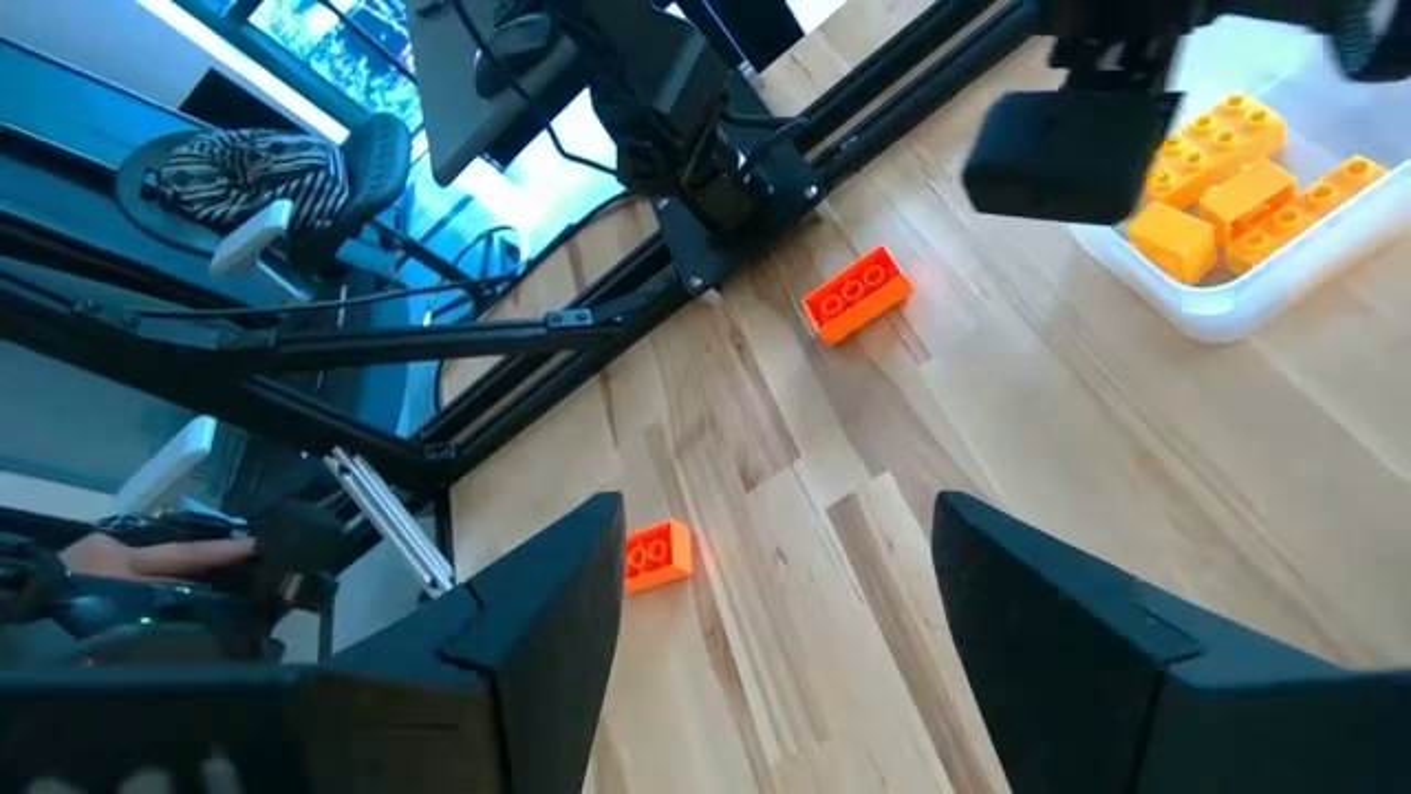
From the camera's view, relative to the orange block at (x=869, y=287), the yellow block at (x=1237, y=133) is on the right.
The vertical direction in the picture that takes the yellow block at (x=1237, y=133) to the orange block at (x=869, y=287) is down.
